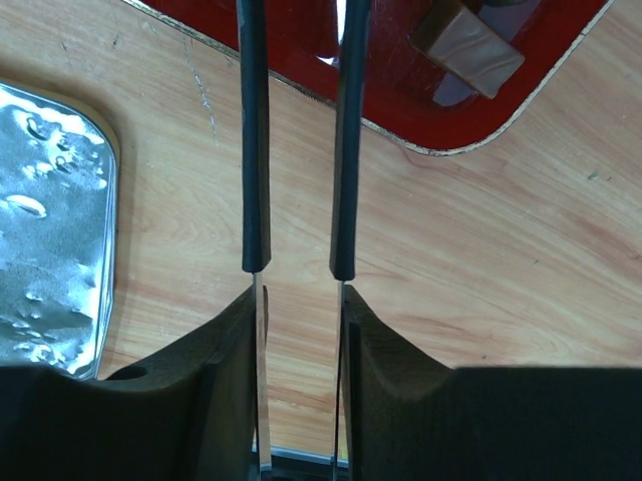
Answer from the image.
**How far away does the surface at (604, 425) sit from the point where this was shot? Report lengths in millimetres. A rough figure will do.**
Approximately 31 millimetres.

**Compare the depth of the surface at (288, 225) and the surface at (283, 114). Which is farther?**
The surface at (288, 225), it's more distant.

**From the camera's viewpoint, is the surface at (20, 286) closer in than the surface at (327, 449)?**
Yes.

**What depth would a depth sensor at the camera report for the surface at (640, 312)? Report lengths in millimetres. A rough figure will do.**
Roughly 269 millimetres.

